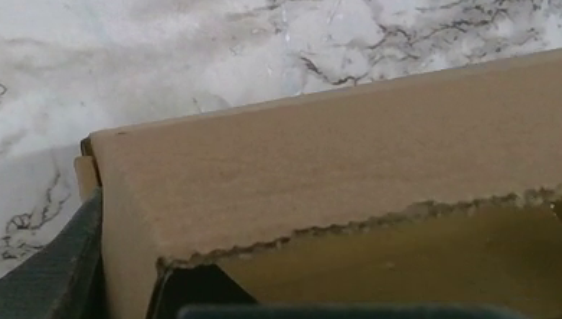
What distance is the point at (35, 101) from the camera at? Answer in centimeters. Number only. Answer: 20.8
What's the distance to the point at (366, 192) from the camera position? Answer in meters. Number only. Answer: 0.078
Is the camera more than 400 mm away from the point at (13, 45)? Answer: no
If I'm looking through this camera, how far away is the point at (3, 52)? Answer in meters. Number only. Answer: 0.203
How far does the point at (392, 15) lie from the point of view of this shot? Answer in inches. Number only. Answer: 10.8
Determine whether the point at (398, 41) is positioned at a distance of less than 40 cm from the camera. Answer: yes
